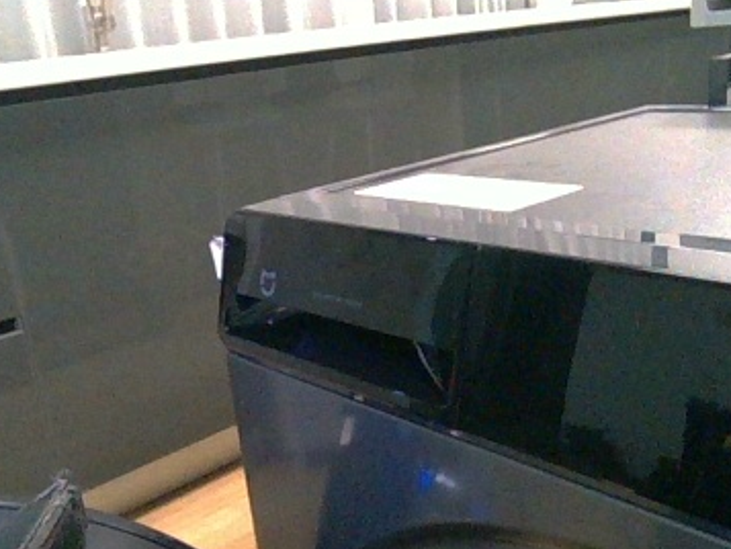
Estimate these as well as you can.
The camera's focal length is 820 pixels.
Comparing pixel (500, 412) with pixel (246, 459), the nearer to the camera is pixel (500, 412).
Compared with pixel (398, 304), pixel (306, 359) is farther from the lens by sixty-four millimetres.
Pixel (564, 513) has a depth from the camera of three hundred sixty-four millimetres.
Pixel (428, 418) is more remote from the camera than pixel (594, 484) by sixty-seven millimetres.
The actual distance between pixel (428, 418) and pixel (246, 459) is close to one hundred eighty-eight millimetres.
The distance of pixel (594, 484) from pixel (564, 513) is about twenty-six millimetres.
